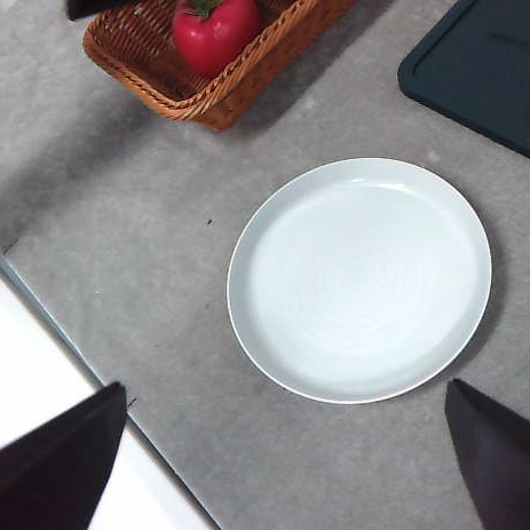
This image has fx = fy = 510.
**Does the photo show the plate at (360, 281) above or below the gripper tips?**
above

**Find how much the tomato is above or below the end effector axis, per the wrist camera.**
up: 10.7 cm

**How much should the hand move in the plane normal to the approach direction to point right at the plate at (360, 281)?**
right: 5.3 cm and down: 6.8 cm

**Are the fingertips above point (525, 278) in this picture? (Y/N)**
N

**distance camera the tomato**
45.0 cm

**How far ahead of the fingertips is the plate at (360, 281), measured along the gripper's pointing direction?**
24.1 cm

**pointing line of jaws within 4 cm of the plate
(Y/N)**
N

